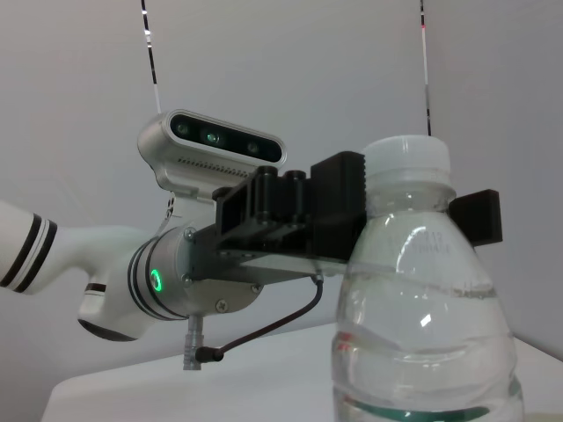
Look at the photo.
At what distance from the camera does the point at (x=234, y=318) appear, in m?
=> 0.793m.
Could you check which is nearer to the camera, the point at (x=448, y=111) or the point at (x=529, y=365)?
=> The point at (x=529, y=365).
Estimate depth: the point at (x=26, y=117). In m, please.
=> 0.691m.
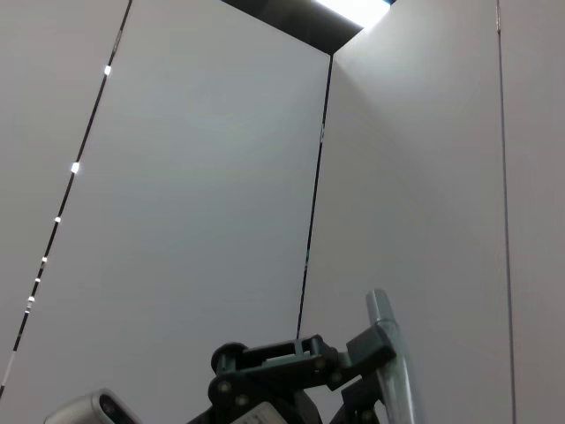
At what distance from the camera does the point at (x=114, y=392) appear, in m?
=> 0.724m.
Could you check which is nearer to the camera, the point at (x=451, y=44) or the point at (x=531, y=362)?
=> The point at (x=531, y=362).
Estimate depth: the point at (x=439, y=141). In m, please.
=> 0.751m.
